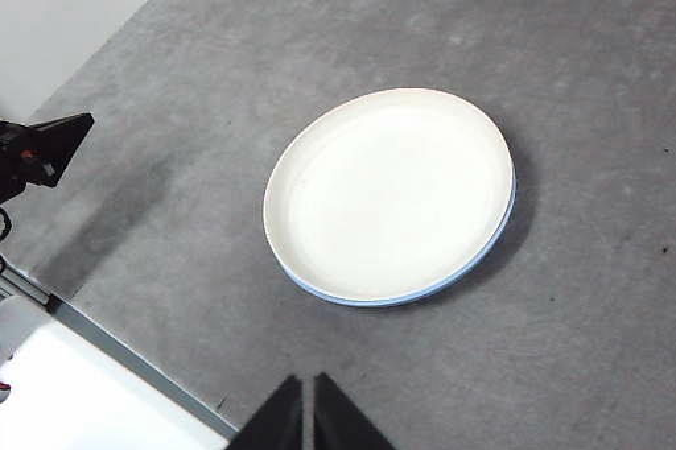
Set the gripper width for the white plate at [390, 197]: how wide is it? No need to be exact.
198 mm.
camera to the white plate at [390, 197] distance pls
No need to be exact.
491 mm.
